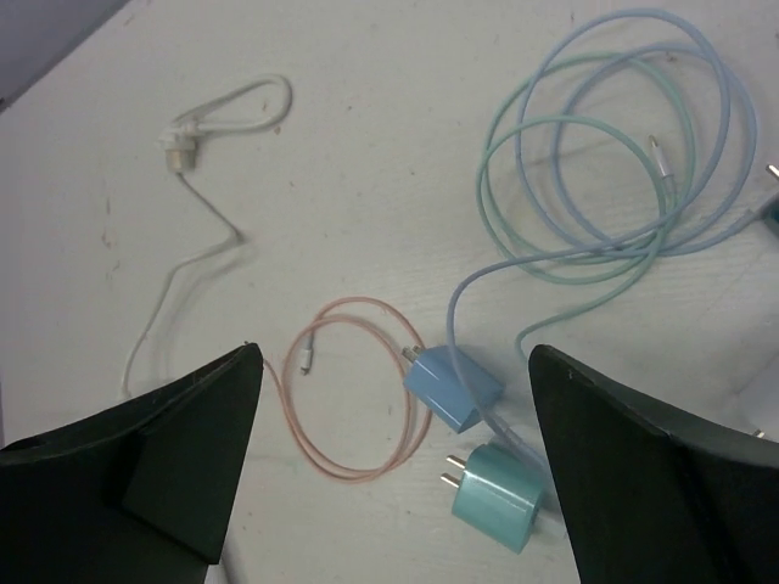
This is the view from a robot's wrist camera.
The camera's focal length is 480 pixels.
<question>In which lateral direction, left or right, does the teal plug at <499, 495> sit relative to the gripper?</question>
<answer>From the hand's current position, the teal plug at <499, 495> is to the right.</answer>
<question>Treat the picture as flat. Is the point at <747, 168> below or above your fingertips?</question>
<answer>The point at <747, 168> appears above the fingertips in the picture.</answer>
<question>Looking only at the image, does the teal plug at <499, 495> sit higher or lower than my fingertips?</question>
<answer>The teal plug at <499, 495> is lower in the image.</answer>
